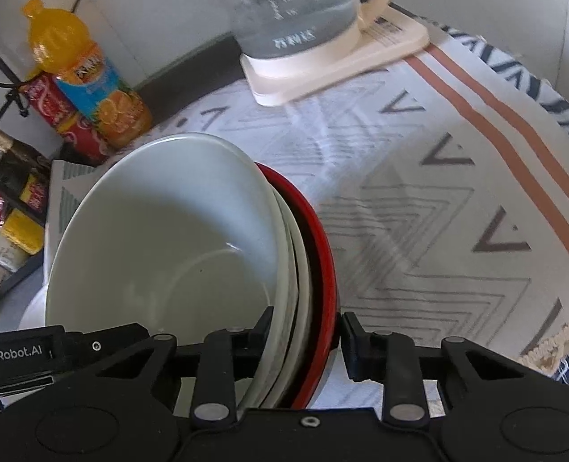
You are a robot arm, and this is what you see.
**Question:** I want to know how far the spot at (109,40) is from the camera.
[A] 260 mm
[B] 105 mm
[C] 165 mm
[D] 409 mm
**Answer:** [D]

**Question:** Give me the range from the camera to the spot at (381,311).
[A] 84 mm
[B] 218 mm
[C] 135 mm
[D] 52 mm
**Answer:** [B]

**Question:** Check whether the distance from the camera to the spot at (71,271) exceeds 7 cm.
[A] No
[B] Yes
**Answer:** [B]

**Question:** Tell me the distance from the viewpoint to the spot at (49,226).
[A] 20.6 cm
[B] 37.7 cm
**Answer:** [B]

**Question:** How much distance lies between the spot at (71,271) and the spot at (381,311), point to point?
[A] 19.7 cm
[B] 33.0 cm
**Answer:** [A]

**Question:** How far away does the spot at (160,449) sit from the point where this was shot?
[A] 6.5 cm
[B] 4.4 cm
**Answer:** [B]

